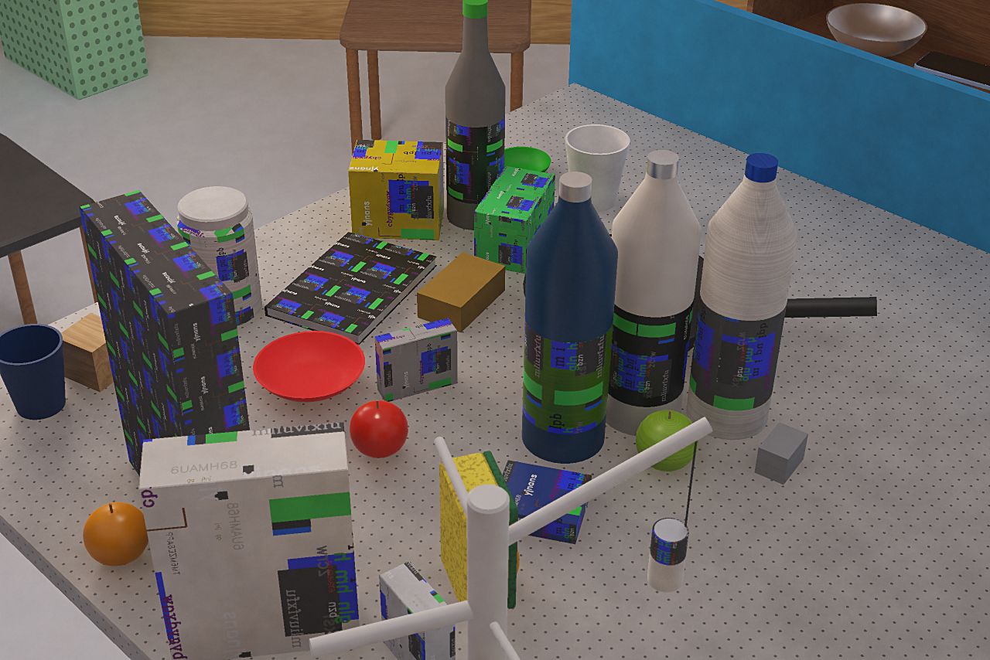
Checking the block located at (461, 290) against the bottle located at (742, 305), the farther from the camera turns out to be the block.
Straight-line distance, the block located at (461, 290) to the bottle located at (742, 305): 0.4 m.
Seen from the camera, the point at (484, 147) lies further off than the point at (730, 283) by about 0.4 m.
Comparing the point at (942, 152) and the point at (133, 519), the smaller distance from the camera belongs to the point at (133, 519).
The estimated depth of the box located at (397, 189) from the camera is 1.7 m.
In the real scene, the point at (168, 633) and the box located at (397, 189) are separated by 0.7 m, point to point.
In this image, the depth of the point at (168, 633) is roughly 1.2 m.
